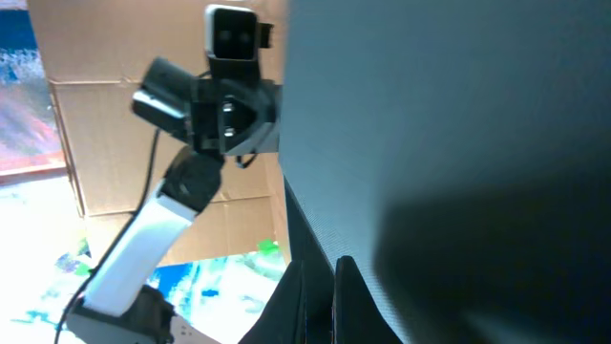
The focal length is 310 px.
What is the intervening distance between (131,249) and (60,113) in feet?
2.289

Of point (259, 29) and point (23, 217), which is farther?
point (23, 217)

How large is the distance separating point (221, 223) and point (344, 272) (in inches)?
41.25

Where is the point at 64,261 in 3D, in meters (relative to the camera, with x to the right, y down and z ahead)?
(-0.748, 0.285, 0.963)

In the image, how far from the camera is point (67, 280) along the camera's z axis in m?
0.983

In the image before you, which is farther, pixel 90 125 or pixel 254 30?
pixel 90 125

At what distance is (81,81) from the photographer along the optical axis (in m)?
0.827

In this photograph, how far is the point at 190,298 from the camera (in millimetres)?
1155

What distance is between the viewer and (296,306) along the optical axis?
6.7 cm

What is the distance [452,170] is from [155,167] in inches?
37.49

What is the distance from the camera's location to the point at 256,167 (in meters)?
1.038

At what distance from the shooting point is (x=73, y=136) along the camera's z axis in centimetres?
85.9

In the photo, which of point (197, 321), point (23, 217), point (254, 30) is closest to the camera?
point (254, 30)

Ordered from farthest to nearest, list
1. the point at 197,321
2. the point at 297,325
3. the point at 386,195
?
the point at 197,321, the point at 386,195, the point at 297,325

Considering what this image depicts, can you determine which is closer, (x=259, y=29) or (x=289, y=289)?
(x=289, y=289)

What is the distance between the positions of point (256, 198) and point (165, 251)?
0.692m

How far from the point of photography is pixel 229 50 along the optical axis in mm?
273

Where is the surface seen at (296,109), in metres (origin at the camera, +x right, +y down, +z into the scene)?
(-0.004, -0.040, 0.202)

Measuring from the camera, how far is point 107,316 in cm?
38.1

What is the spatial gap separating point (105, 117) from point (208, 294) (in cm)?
71.9

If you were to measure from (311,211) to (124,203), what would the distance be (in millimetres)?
953

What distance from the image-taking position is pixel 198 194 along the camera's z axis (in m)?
0.361

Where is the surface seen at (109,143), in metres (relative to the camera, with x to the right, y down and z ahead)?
(-0.559, -0.078, 0.888)
